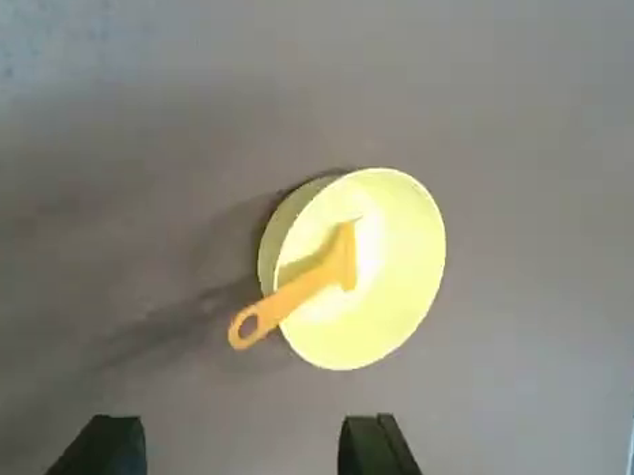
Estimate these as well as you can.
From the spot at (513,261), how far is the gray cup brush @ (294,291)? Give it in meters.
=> 0.237 m
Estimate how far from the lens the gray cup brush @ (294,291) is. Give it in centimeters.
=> 27.8 cm
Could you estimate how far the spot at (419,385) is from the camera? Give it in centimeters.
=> 42.0 cm
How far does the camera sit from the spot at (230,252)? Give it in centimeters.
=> 30.1 cm
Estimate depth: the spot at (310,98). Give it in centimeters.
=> 30.5 cm
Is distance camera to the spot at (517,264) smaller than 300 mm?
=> no
